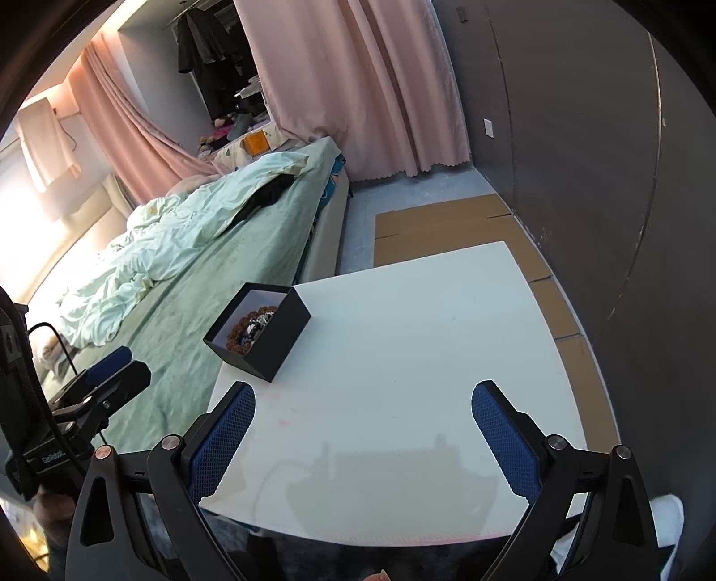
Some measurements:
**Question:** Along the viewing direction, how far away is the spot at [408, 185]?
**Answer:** 1555 millimeters.

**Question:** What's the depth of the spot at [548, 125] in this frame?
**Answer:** 528 millimeters.

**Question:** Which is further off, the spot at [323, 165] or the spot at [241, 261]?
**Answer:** The spot at [323, 165].

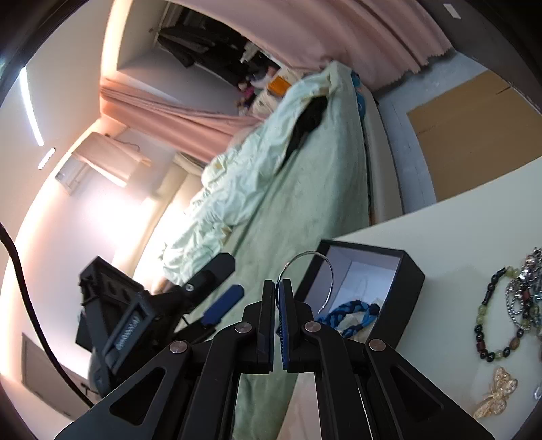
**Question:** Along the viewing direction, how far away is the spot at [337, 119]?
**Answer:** 519 millimeters.

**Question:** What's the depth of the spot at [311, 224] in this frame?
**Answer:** 363 millimeters.

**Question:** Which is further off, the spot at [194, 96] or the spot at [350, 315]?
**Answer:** The spot at [194, 96].

